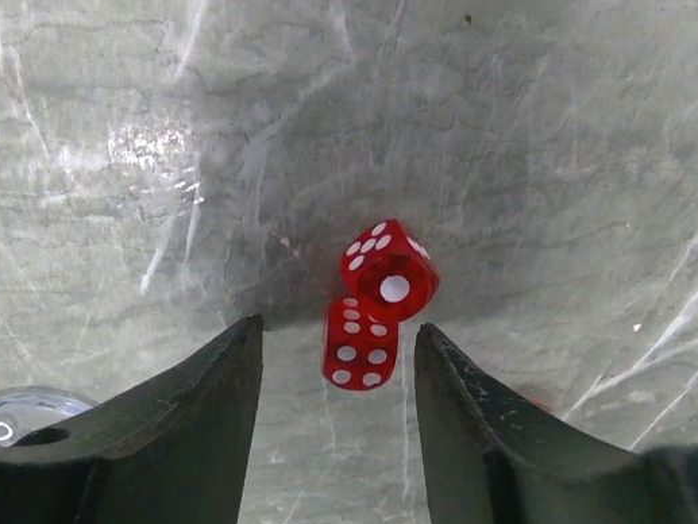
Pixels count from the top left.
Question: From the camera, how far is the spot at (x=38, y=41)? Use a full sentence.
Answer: The picture puts the spot at (x=38, y=41) at a depth of 4.6 inches.

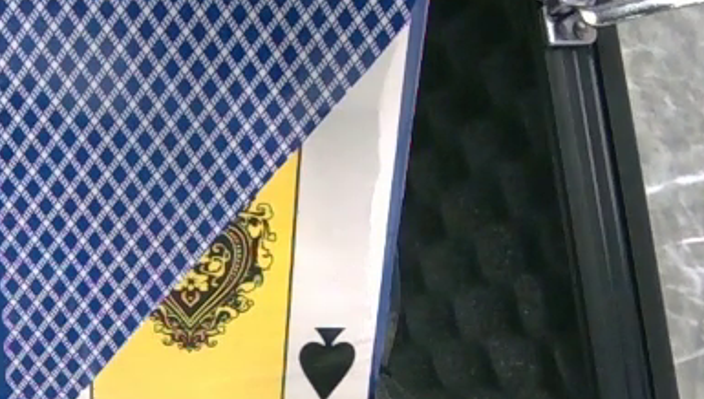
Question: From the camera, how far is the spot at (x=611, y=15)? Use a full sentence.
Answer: The picture puts the spot at (x=611, y=15) at a depth of 8.5 inches.

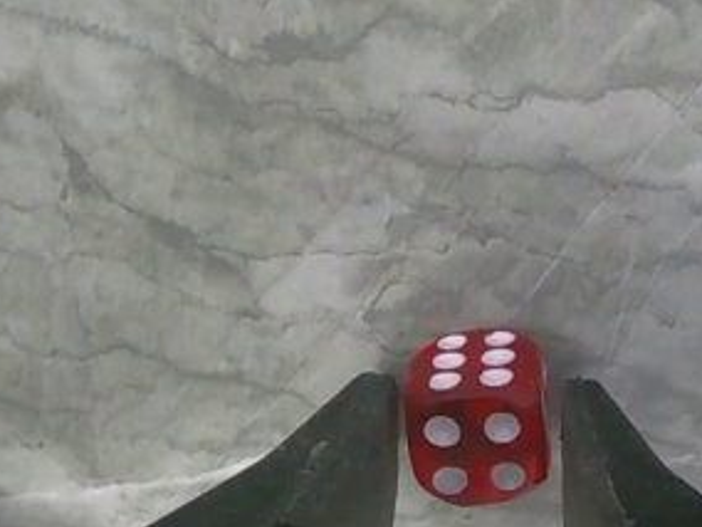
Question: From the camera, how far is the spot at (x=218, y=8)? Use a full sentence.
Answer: The picture puts the spot at (x=218, y=8) at a depth of 5.3 inches.

